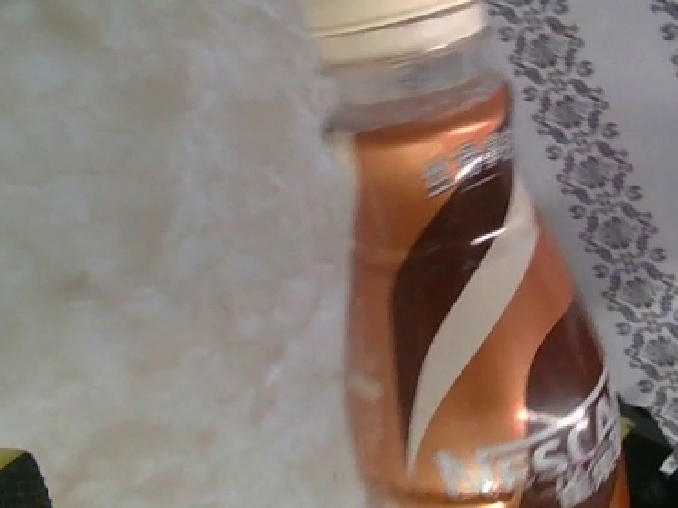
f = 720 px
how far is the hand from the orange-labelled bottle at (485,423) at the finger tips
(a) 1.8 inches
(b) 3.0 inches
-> (a)
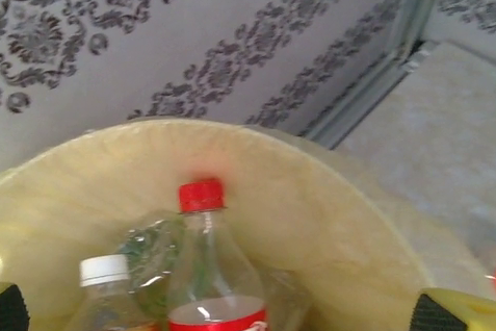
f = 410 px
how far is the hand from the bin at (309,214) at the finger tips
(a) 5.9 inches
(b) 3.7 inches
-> (a)
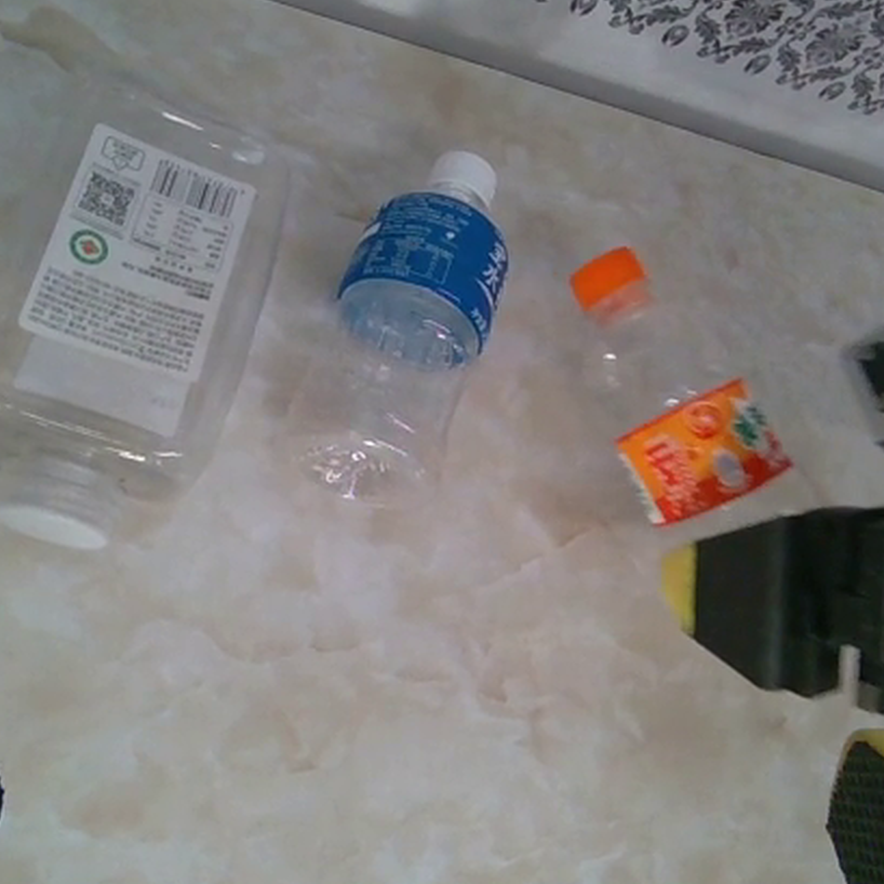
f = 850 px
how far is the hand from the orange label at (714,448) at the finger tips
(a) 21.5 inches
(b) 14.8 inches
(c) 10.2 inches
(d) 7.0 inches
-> (c)
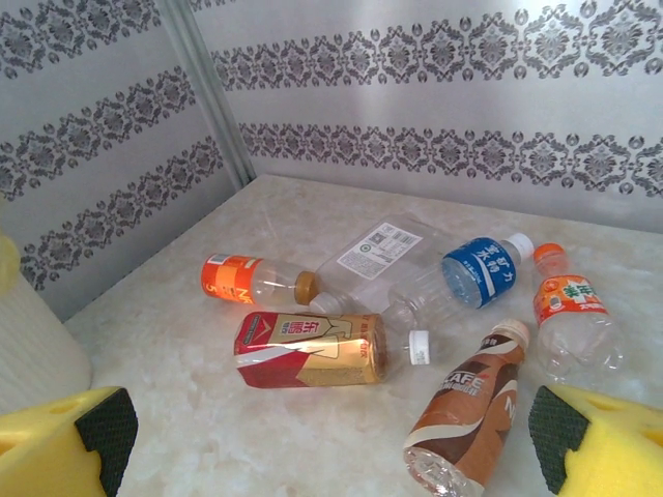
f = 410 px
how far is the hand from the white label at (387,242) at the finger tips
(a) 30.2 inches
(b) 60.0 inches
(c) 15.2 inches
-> (c)
